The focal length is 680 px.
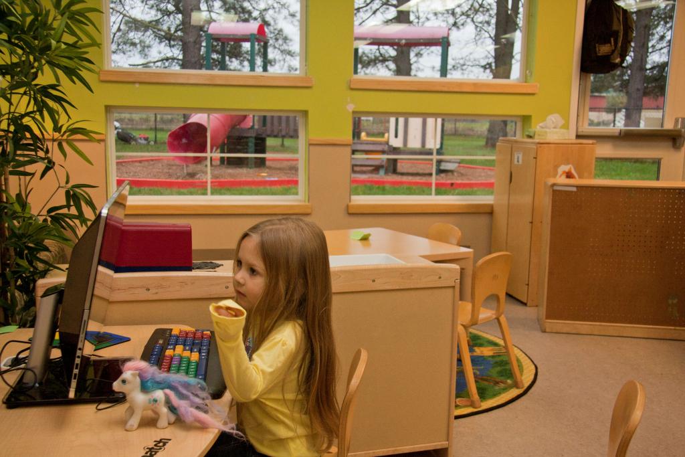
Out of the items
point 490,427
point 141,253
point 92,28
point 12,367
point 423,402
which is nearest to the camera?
point 12,367

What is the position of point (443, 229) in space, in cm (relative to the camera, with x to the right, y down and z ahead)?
(65, 1, 443)

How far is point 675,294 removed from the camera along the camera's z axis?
14.4ft

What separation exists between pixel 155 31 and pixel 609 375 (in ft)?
13.0

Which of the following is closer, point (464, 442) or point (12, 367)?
point (12, 367)

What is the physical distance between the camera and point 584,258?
4391 millimetres

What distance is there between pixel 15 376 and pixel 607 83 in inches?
210

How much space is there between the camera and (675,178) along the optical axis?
5750mm

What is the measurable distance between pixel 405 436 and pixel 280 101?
3.28 metres

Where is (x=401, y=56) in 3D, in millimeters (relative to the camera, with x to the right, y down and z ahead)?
(474, -1392, 5527)

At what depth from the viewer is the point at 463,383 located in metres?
3.61

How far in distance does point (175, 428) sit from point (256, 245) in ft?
1.45

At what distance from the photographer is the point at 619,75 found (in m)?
5.76

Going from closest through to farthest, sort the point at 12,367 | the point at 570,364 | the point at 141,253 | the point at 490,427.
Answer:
the point at 12,367, the point at 141,253, the point at 490,427, the point at 570,364

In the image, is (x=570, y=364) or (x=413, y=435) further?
(x=570, y=364)

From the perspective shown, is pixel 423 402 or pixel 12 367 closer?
pixel 12 367

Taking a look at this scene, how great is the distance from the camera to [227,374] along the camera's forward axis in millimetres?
1411

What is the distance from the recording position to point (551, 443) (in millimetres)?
2984

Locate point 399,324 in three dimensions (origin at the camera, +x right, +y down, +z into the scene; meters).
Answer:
(0.21, 0.35, 2.48)

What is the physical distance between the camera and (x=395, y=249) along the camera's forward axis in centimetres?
366

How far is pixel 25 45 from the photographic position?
8.99 ft

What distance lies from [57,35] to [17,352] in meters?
1.48

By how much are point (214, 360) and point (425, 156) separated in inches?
166
